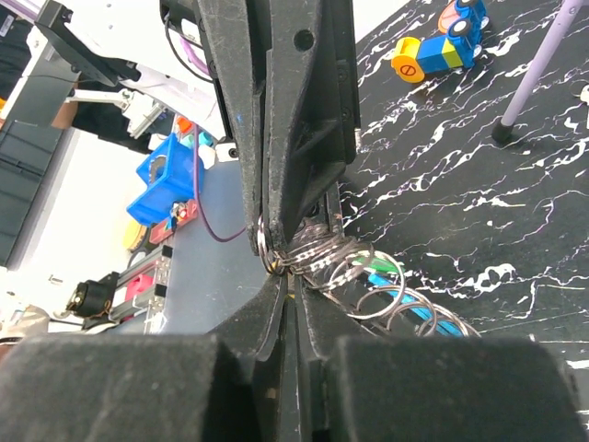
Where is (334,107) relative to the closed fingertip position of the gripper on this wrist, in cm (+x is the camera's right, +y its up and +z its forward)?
(2.0, 7.4, 1.7)

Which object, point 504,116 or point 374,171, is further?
point 374,171

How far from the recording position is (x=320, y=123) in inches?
6.53

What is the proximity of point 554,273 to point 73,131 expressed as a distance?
2.85 metres

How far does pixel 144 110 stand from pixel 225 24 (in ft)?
4.81

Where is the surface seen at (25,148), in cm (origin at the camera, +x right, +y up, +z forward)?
(-164.9, 46.4, 218.0)

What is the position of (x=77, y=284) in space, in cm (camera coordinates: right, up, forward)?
(-63.3, -17.6, 104.2)

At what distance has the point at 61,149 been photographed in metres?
2.36

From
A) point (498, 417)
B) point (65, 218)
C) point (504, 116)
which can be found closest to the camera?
point (498, 417)

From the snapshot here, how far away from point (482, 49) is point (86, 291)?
1.11 m

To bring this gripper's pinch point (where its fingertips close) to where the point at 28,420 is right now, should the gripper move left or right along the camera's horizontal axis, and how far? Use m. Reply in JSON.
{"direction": "left", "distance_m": 0.020}

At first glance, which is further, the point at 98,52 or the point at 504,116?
the point at 504,116

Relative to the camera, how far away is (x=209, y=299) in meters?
0.74

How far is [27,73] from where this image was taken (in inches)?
34.05

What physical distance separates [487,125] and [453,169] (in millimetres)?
68

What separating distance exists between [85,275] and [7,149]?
86.3 cm

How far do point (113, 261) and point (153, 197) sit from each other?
169.9 cm

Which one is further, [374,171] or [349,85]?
[374,171]

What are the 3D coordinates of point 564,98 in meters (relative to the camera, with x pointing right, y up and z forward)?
(0.301, 0.141, 0.398)

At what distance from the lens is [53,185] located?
7.396 ft

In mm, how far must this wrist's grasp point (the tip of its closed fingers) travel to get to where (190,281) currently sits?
725

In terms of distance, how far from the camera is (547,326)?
0.33 m

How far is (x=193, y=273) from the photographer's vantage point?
0.83 m

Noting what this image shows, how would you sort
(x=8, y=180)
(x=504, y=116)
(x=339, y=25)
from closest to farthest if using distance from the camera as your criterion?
1. (x=339, y=25)
2. (x=504, y=116)
3. (x=8, y=180)

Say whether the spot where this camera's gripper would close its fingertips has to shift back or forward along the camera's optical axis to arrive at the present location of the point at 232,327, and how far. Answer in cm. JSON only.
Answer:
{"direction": "back", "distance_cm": 6.7}

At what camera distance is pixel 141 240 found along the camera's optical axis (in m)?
2.40

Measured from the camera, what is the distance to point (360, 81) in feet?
2.18
